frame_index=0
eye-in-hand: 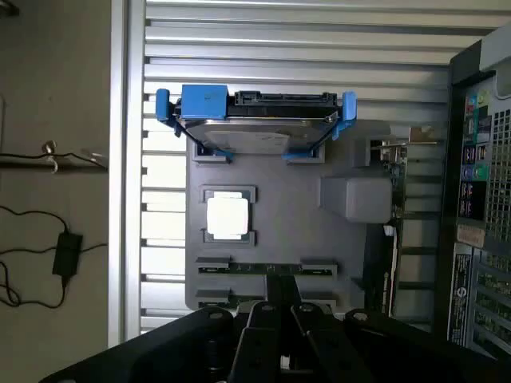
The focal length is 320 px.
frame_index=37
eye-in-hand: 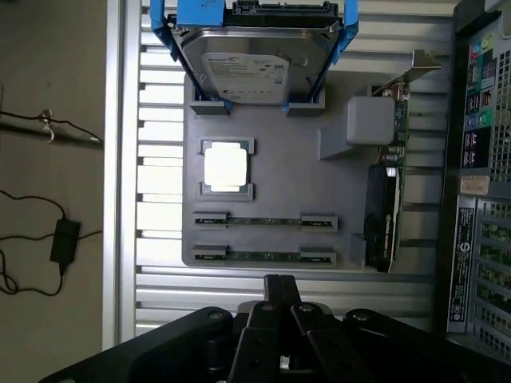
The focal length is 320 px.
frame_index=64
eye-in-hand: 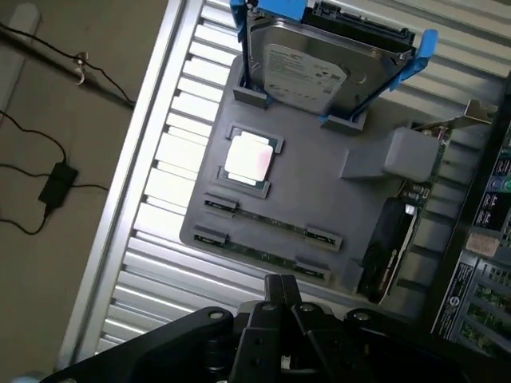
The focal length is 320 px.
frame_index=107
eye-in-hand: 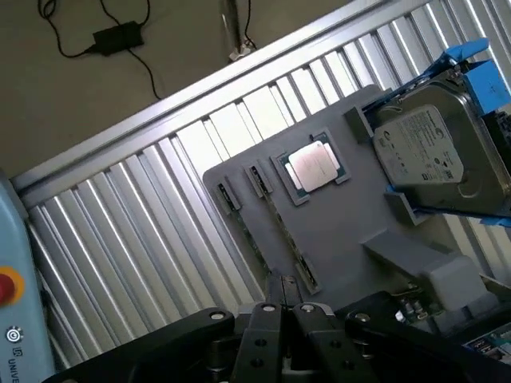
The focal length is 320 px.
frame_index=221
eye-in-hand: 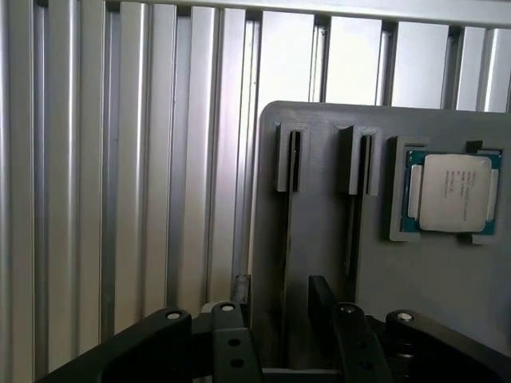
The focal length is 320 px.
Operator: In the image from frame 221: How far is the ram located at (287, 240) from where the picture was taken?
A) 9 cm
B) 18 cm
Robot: B)
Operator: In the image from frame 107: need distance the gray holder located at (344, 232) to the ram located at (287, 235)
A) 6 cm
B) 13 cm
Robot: A)
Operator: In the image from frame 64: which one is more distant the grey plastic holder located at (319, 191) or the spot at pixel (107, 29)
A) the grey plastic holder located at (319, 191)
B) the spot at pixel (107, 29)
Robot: B)
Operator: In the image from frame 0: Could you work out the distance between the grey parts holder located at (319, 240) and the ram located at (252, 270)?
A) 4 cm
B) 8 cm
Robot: B)
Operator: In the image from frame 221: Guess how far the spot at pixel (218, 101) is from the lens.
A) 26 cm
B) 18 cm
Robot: B)
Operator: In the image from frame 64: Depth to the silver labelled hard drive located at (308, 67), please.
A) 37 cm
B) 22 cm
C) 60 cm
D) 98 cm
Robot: B)
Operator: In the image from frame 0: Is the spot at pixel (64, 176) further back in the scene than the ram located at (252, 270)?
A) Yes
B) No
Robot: A)
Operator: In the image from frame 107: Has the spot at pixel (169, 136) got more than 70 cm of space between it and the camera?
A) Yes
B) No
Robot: B)
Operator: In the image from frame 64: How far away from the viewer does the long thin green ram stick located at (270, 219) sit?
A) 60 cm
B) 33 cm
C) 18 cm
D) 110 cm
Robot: B)
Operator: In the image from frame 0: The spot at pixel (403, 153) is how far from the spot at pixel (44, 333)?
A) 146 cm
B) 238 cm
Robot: A)
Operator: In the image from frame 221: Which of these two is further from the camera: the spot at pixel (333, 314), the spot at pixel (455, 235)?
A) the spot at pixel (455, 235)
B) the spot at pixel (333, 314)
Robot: A)
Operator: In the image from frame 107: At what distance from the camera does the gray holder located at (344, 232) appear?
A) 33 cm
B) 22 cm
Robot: A)
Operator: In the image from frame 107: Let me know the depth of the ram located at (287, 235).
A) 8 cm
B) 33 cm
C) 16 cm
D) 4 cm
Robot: B)
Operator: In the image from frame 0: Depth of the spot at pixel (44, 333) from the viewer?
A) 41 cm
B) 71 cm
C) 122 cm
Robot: C)
